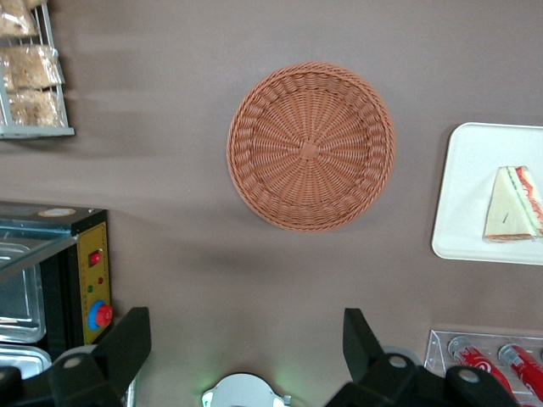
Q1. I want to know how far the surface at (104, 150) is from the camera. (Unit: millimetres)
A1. 648 millimetres from the camera.

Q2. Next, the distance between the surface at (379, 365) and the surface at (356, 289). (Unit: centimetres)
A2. Just about 61.5 centimetres.

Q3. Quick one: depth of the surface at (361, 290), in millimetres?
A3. Depth: 690 millimetres.

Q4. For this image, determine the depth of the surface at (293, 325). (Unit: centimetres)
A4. Its depth is about 71.5 centimetres.

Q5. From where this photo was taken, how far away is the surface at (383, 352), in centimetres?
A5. 11.6 centimetres, roughly.

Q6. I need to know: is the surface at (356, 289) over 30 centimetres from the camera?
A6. Yes

